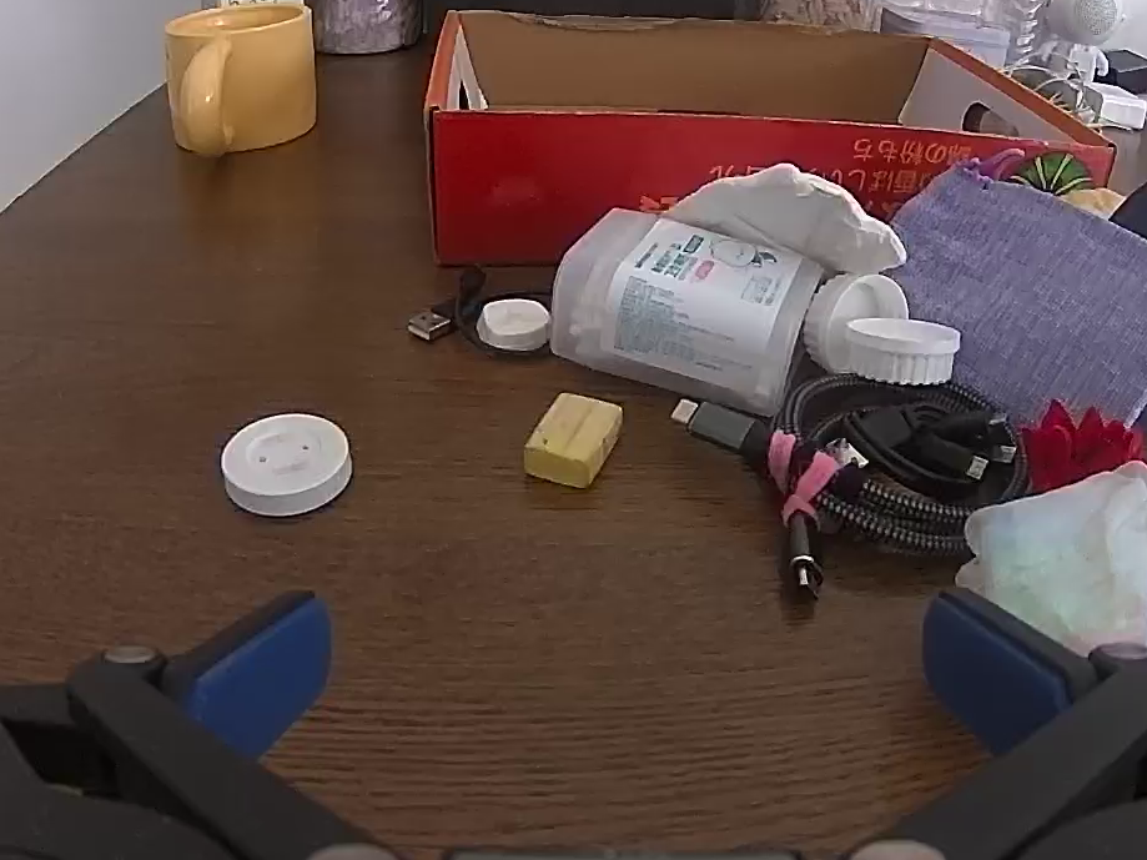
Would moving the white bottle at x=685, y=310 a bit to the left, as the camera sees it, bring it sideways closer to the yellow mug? Yes
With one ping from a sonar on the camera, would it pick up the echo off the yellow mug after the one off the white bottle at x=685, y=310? Yes
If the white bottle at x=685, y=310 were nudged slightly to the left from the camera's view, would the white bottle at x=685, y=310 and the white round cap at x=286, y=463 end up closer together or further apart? Closer together
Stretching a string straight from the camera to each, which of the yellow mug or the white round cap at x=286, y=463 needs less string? The white round cap
